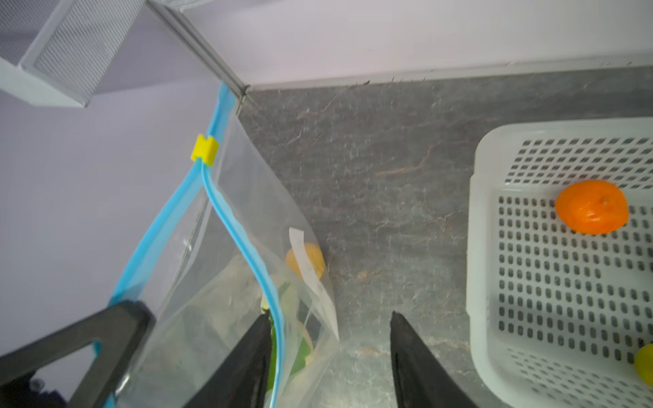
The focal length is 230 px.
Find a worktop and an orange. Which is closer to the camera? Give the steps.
Worktop: pixel (371, 169), depth ≈ 43.0 cm
Orange: pixel (591, 206), depth ≈ 26.7 cm
Comparison: 26.7 < 43.0
Closer to the camera: orange
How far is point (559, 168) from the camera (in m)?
0.28
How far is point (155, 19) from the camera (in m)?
0.48
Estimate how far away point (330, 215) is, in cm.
43.1
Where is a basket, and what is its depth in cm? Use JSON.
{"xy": [484, 247], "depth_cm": 24.3}
